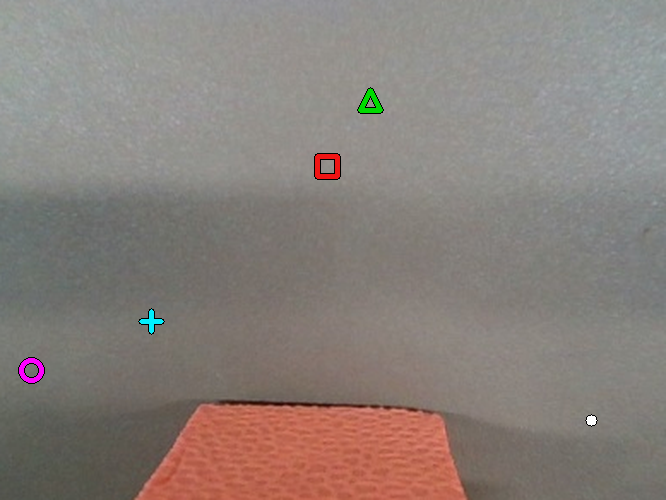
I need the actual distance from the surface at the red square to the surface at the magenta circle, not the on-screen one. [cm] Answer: 9.0 cm or so.
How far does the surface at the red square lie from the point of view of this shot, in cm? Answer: Depth: 15.4 cm.
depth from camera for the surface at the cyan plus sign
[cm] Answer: It's roughly 16.2 cm from the lens.
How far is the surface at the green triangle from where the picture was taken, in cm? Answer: 15.2 cm, roughly.
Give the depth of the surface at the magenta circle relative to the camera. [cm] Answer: Depth: 16.6 cm.
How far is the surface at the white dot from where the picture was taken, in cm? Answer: Close to 15.5 cm.
